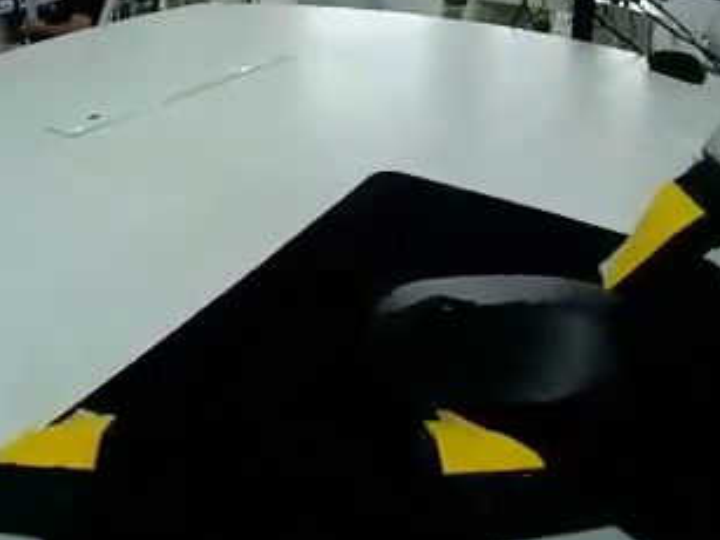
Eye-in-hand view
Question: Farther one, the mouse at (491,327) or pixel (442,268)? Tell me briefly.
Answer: It's pixel (442,268).

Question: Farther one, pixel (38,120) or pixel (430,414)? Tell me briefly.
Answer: It's pixel (38,120).

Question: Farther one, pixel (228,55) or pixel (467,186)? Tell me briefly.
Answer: It's pixel (228,55).

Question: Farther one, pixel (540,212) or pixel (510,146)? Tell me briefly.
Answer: It's pixel (510,146).

